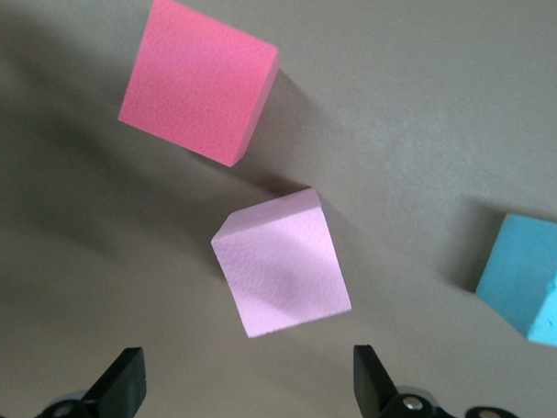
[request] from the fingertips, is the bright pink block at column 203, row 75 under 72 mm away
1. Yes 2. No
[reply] 2
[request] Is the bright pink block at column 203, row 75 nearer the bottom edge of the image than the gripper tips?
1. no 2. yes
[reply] 1
